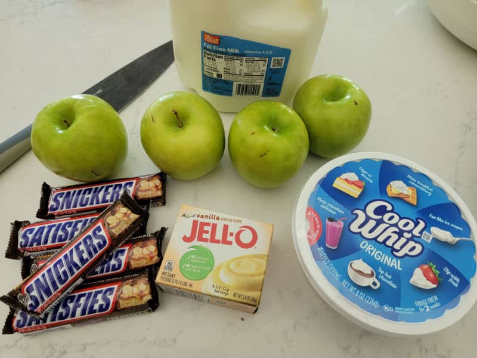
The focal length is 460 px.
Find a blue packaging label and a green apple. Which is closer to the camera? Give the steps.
Blue packaging label: at (242, 67), depth ~ 44.7 cm
Green apple: at (80, 138), depth ~ 39.6 cm
Depths: 39.6 < 44.7
Answer: green apple
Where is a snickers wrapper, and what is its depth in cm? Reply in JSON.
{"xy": [117, 259], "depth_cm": 39.4}
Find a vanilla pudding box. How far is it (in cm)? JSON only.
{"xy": [216, 259], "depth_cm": 38.1}
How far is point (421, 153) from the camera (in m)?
0.50
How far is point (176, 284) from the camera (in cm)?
36.9
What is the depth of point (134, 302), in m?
0.38
